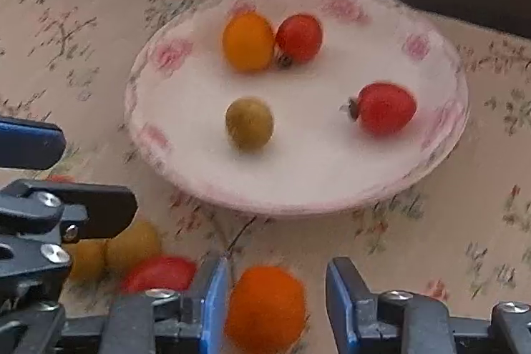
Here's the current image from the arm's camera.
The estimated width of the orange fruit at pixel (247, 37) is 3.1 centimeters.
